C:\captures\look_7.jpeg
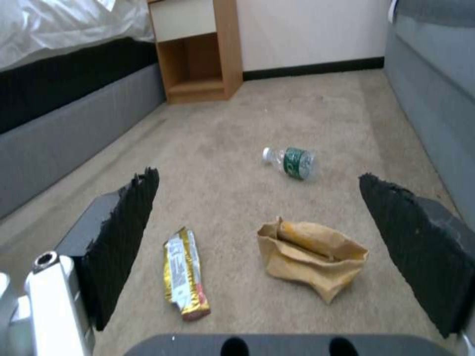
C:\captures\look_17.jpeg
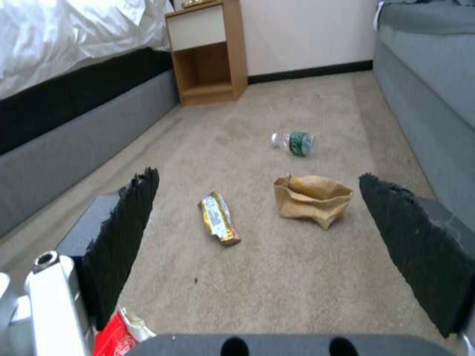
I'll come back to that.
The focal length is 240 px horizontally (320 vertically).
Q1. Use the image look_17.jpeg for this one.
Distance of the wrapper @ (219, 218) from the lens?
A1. 25.0 inches

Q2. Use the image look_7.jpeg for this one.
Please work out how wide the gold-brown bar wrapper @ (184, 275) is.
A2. 2.8 inches

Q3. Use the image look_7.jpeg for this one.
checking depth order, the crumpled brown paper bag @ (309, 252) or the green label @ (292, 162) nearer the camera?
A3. The crumpled brown paper bag

